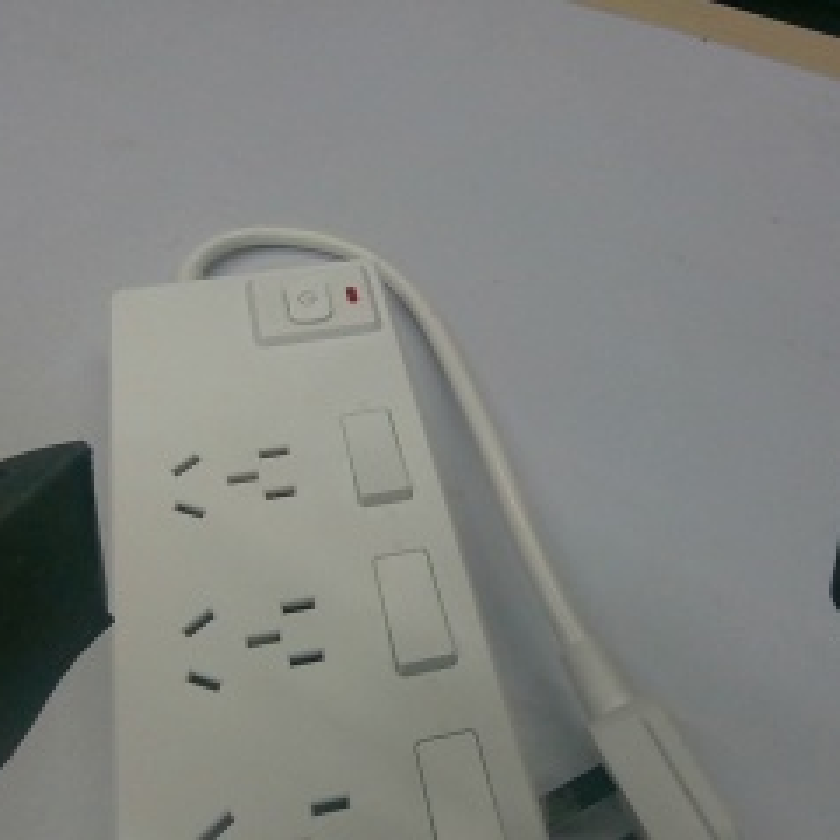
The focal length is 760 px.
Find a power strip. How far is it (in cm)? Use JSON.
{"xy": [316, 726], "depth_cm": 16.5}
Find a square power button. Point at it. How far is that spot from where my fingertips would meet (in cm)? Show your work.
Where the fingertips would meet: pixel (454, 463), depth ~ 11.2 cm
Square power button: pixel (309, 302), depth ~ 23.3 cm
Ahead = object depth - fingertip depth = 23.3 - 11.2 = 12.1 cm
Right of the fingertips ~ -3.5 cm
Down from the fingertips ~ -4.2 cm
Straight-line distance = sqrt(ahead**2 + right**2 + down**2) = sqrt(12.1**2 + (-3.5)**2 + (-4.2)**2) = 13.3 cm
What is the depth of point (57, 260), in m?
0.278
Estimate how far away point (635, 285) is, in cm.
28.2
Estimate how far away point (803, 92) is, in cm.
36.0
